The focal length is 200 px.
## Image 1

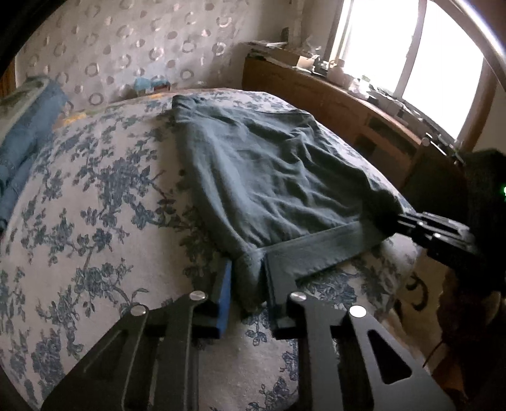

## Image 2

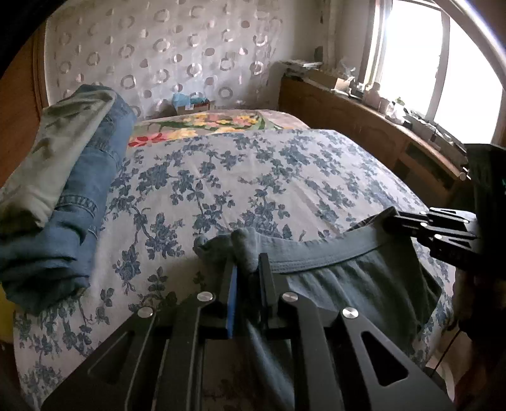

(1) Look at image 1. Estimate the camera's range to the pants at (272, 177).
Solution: 0.185 metres
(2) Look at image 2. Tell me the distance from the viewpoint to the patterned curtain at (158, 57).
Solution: 1.163 metres
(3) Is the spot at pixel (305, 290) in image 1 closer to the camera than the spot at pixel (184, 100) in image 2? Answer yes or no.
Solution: yes
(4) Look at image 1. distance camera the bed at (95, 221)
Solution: 0.128 metres
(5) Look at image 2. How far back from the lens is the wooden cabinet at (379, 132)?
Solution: 1.034 metres
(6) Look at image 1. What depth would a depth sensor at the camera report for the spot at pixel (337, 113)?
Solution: 1.104 metres
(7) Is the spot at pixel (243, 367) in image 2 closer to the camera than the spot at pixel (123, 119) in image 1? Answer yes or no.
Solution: yes
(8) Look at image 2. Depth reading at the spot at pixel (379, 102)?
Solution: 1.115 metres
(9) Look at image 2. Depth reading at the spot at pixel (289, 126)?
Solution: 1.109 metres
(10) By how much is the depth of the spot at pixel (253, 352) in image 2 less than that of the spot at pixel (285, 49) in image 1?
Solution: 1.222 metres
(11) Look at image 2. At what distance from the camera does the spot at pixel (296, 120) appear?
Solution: 1.194 metres
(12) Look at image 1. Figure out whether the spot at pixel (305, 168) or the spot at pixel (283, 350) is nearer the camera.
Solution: the spot at pixel (283, 350)
